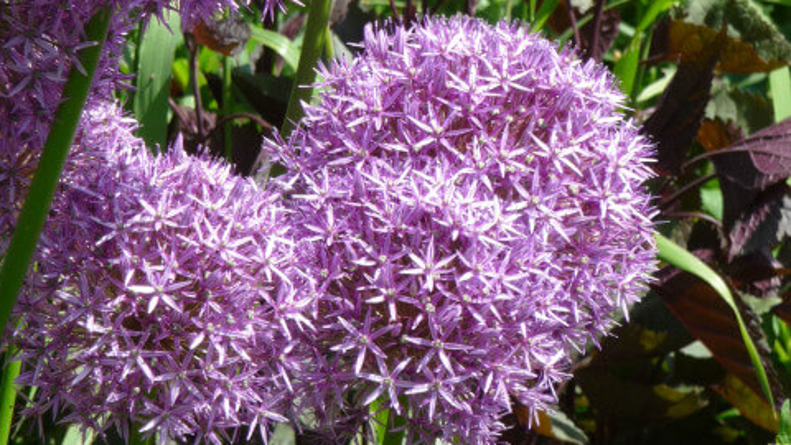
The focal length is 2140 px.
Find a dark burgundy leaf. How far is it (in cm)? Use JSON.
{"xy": [684, 106], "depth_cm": 90.8}
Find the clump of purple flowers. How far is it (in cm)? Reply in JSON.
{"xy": [465, 223], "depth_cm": 66.4}
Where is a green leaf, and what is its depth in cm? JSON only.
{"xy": [724, 294], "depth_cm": 83.3}
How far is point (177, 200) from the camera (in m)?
0.70
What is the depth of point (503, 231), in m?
0.67
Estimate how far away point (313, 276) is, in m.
0.68
